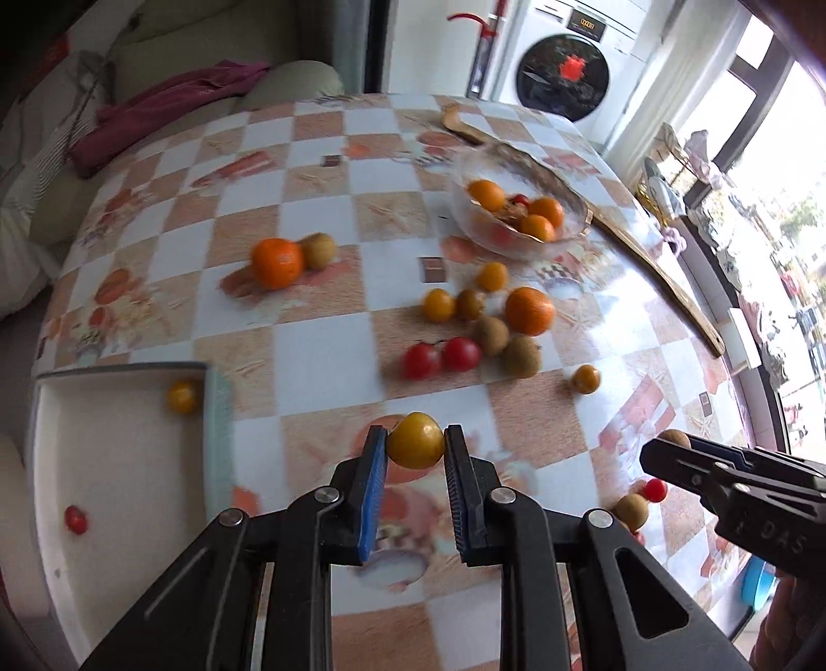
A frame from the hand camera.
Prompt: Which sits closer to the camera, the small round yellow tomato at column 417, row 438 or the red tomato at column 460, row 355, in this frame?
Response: The small round yellow tomato is closest.

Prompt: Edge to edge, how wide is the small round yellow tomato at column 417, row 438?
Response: Close to 20mm.

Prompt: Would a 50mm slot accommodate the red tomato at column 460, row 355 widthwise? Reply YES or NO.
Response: YES.

